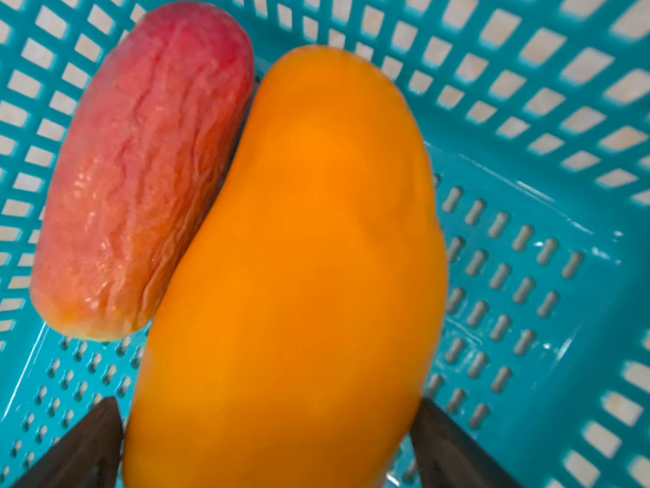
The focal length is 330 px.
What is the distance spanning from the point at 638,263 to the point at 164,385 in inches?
6.06

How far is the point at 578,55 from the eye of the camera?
0.318 feet

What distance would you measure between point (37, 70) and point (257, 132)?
9.1 centimetres

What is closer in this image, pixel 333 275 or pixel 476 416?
pixel 333 275

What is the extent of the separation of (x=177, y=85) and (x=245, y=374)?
0.266ft

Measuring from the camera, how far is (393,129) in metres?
0.086

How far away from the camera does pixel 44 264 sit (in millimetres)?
95

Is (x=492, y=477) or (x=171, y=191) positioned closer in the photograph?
(x=492, y=477)

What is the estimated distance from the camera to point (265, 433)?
6.9 centimetres

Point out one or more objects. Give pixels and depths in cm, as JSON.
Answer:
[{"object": "orange mango", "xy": [296, 256], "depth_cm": 7.3}, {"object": "teal basket", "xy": [578, 101], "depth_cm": 10.9}, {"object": "red mango", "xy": [142, 168], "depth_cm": 9.5}]

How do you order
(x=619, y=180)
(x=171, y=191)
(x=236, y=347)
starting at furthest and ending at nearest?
1. (x=619, y=180)
2. (x=171, y=191)
3. (x=236, y=347)

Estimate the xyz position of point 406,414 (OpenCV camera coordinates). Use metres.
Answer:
(0.019, 0.039, 0.088)

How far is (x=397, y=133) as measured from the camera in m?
0.086

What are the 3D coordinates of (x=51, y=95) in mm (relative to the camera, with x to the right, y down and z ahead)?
(-104, -52, 109)

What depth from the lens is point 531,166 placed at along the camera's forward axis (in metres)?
0.132

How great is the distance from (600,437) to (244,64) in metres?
0.161

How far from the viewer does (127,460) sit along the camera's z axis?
77 mm

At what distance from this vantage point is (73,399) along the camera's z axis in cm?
14.5
